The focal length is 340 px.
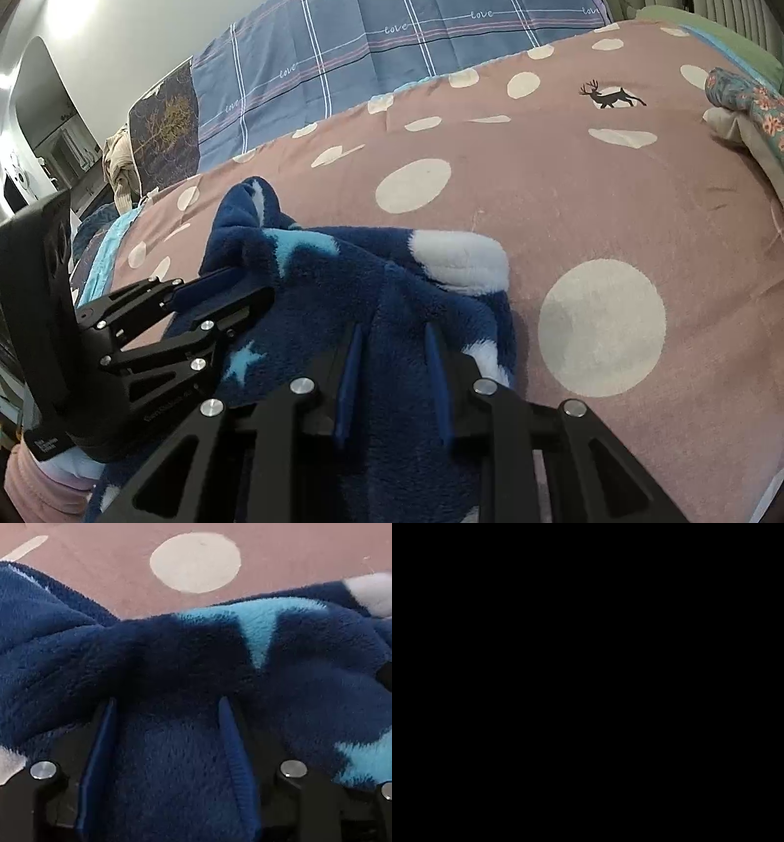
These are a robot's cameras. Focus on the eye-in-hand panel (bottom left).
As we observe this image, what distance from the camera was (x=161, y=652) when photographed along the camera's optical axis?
0.364 feet

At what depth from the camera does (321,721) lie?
10.9cm

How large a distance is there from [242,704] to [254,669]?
0.047 feet

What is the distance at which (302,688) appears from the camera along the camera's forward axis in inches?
4.66

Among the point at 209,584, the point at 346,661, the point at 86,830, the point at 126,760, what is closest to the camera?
the point at 86,830

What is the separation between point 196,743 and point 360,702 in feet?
0.198

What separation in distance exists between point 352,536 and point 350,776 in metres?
0.225

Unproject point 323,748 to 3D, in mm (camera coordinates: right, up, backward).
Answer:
(40, -22, -102)

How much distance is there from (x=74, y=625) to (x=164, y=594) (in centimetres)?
11.1

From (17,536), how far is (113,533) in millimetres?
241

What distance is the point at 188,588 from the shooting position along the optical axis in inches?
8.52

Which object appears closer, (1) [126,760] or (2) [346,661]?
(1) [126,760]

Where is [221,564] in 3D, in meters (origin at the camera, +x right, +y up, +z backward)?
(0.018, 0.081, -0.228)

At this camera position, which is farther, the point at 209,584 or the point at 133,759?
the point at 209,584

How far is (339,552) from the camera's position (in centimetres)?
23.0

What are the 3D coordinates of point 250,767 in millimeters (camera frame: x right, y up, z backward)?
(14, -22, -85)

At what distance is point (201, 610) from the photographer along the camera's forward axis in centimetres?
11.9

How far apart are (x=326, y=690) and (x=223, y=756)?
0.045 meters

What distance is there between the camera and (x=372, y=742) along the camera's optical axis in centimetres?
10.0

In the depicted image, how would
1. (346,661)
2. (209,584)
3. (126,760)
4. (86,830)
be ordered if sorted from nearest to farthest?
(86,830) → (126,760) → (346,661) → (209,584)

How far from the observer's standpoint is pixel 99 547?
0.256m

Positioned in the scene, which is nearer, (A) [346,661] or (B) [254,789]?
(B) [254,789]

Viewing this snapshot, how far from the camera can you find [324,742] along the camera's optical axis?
0.104 meters
